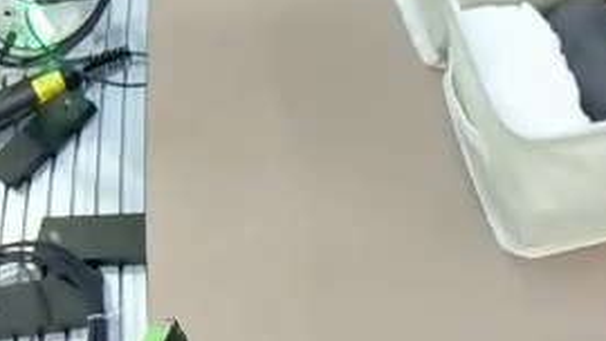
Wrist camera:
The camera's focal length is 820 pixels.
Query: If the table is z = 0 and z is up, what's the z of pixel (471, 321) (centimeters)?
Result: About 0.0 centimetres.
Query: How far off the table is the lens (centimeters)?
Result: About 54.4 centimetres.
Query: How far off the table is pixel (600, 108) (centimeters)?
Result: About 7.4 centimetres.
